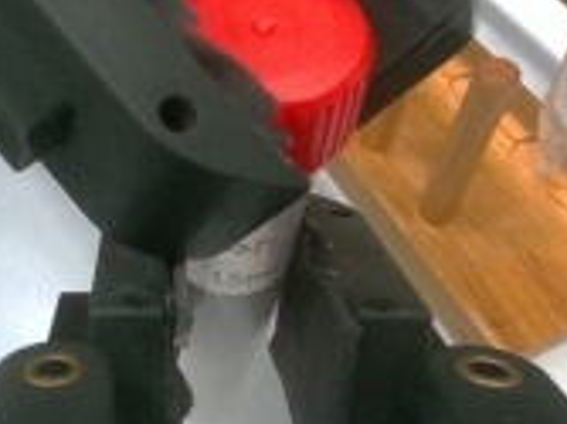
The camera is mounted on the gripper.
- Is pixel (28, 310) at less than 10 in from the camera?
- Yes.
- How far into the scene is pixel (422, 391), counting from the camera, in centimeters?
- About 7.5 cm.
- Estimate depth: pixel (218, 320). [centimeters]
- About 9.5 cm.
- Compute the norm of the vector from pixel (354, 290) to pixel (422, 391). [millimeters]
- About 12 mm.
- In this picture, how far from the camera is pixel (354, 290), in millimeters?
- About 79 mm.
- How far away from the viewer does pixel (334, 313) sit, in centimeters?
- About 7.8 cm.
